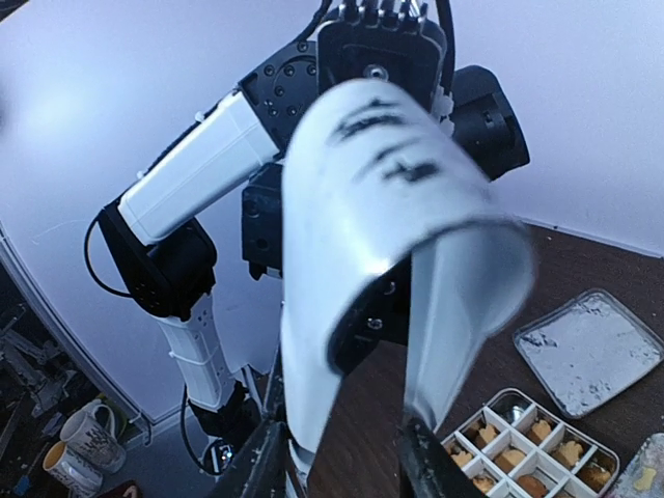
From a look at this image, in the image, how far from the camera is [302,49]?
0.172 meters

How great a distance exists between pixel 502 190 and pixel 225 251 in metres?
0.666

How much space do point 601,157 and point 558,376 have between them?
1.321 ft

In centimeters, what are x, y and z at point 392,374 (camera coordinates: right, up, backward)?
(9.3, -21.3, -55.6)

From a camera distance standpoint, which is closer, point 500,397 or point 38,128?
point 500,397

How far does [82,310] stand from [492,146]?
743mm

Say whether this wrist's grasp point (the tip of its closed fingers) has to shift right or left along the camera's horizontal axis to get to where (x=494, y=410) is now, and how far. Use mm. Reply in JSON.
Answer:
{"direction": "right", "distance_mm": 195}

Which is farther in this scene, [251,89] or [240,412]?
[240,412]

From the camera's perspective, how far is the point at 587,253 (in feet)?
1.845

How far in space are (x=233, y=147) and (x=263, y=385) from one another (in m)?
0.573

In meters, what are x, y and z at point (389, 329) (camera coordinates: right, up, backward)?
(0.023, -0.037, -0.151)

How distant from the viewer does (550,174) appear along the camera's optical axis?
0.645 meters

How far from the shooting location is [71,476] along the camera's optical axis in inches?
18.16

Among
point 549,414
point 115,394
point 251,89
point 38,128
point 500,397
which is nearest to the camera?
point 251,89

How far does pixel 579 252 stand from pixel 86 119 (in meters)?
0.966

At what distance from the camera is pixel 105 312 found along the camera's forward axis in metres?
0.595

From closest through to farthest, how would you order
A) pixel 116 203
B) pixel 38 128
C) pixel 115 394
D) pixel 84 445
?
pixel 116 203
pixel 38 128
pixel 84 445
pixel 115 394

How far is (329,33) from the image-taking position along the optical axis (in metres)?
0.082

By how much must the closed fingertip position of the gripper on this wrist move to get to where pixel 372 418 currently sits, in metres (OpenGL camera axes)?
(0.053, -0.209, -0.400)

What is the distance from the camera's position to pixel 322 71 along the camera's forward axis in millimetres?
93

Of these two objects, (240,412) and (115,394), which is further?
(115,394)

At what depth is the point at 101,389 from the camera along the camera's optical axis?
0.593 meters

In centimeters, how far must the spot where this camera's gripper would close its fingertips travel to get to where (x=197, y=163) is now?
20.7

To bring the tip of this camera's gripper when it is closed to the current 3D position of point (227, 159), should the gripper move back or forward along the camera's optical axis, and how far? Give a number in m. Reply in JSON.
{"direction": "forward", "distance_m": 0.132}

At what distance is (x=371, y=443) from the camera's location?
0.451m

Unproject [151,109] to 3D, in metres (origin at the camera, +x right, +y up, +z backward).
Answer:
(-0.337, 0.249, -0.549)

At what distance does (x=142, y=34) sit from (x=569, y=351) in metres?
0.889
